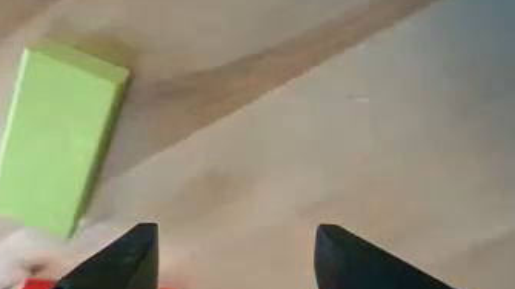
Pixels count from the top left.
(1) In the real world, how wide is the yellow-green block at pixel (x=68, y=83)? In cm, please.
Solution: 3.0 centimetres
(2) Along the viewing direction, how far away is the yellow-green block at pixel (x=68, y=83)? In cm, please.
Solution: 14.4 centimetres
